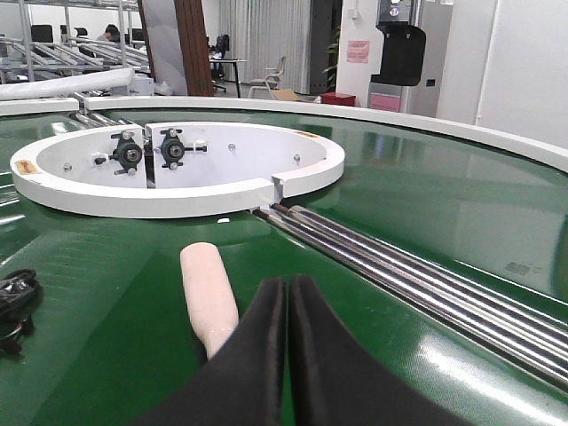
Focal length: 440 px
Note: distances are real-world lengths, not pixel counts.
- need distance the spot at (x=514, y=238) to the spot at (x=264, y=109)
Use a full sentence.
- The Euclidean distance from the spot at (x=514, y=238) to the spot at (x=264, y=109) measures 1226 mm.
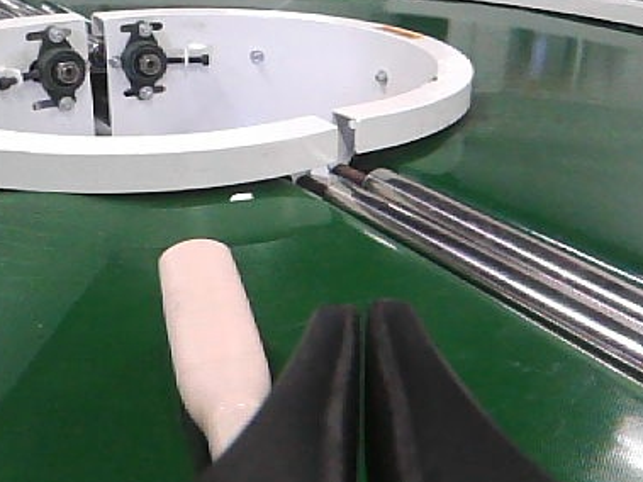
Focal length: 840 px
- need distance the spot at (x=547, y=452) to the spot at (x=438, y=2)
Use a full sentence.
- The Euclidean distance from the spot at (x=547, y=452) to the spot at (x=438, y=2) measures 1281 mm.
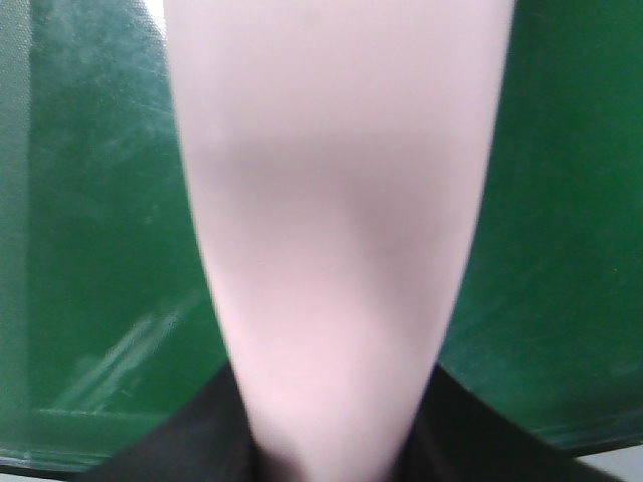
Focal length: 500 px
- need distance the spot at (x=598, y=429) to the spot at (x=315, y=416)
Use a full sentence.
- The Euclidean distance from the spot at (x=598, y=429) to the spot at (x=315, y=416) measures 215 mm.
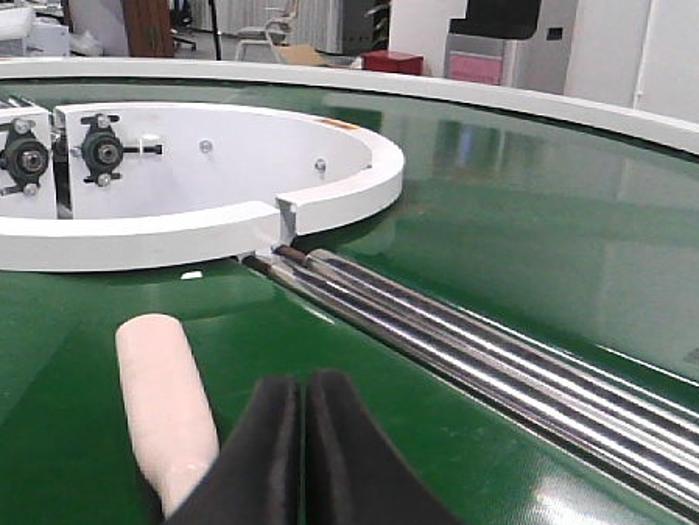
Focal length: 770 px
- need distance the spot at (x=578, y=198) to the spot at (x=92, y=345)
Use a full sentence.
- The Euclidean distance from the spot at (x=578, y=198) to the spot at (x=92, y=345) measures 629 mm.
